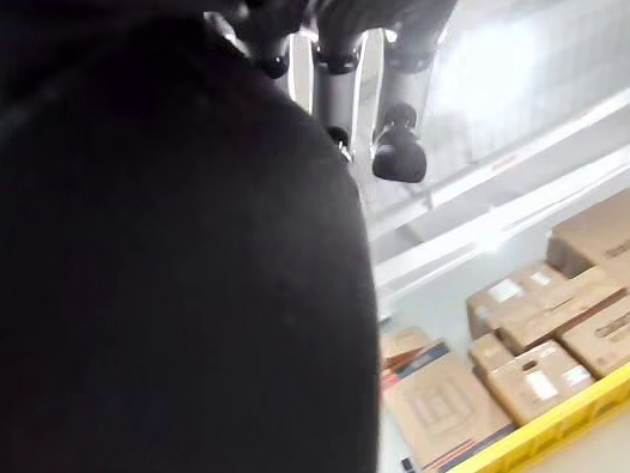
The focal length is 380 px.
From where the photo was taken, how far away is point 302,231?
9.0 centimetres

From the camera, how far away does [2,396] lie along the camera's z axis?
0.268 ft

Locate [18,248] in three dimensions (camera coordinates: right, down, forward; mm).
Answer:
(-77, 3, 94)

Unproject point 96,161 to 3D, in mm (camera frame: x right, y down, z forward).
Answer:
(-46, -16, 77)

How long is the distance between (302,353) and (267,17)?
97 millimetres

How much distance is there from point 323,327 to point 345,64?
0.122m

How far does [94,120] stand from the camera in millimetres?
78

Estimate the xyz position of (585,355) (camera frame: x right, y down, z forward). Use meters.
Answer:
(1.057, 0.465, 1.496)

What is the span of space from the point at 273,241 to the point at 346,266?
0.022 metres

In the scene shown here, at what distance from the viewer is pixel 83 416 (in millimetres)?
86

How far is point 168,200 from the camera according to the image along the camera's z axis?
8.4 cm

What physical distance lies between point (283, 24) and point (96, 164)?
0.074m

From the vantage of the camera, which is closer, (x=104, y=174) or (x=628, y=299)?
(x=104, y=174)

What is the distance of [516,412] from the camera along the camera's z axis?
1.437 metres

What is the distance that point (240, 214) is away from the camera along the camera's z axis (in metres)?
0.088

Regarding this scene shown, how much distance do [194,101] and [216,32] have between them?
0.059ft

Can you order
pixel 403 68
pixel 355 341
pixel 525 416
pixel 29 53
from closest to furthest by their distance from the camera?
pixel 29 53 → pixel 355 341 → pixel 403 68 → pixel 525 416

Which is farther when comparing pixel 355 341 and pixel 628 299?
pixel 628 299

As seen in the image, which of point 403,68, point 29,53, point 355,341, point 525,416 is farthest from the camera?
point 525,416

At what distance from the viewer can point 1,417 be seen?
0.080 metres

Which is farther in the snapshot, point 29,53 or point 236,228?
point 236,228

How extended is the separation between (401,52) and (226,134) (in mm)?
91

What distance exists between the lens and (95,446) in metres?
0.085
